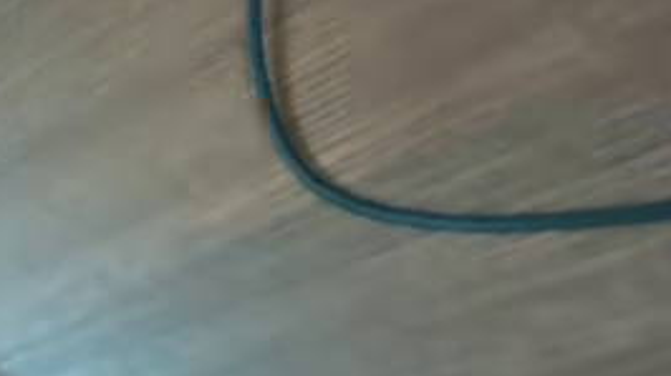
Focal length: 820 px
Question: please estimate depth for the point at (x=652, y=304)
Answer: Its depth is about 182 millimeters.

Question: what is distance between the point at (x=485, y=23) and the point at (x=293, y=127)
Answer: I'd say 53 millimeters.

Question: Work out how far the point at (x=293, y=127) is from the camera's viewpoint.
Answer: 219 millimeters or so.

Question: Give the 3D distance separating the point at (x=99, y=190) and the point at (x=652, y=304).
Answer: Around 145 millimeters.

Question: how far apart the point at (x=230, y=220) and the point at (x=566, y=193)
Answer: Close to 82 millimeters.

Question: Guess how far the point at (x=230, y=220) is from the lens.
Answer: Maybe 218 millimeters.

